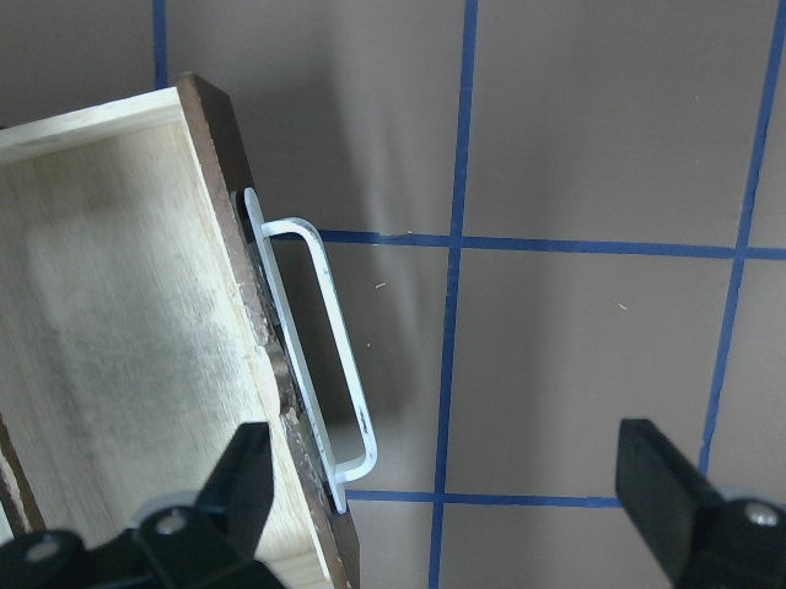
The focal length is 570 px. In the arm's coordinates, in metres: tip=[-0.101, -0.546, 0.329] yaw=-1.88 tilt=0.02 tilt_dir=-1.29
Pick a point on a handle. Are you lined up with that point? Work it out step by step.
Handle: at (359, 466)
Going straight down, the gripper lands at: (418, 264)
Offset right in the image ≈ -0.041 m
Offset up in the image ≈ -0.105 m
Image right, in the arm's axes = (cos(yaw), sin(yaw)) = (cos(-1.88), sin(-1.88)) = (-0.304, -0.953)
Image up, in the arm's axes = (-sin(yaw), cos(yaw)) = (0.953, -0.304)
Move = offset right * image right + offset up * image up = -0.041 * (-0.304, -0.953) + (-0.105) * (0.953, -0.304) = (-0.088, 0.071) m
New position = tip + move = (-0.101, -0.546) + (-0.088, 0.071) = (-0.189, -0.475) m
Length of the move = sqrt((-0.088)^2 + 0.071^2) = 0.113 m
Lined up (within 0.02 m)? 0.113 >= 0.02, so no
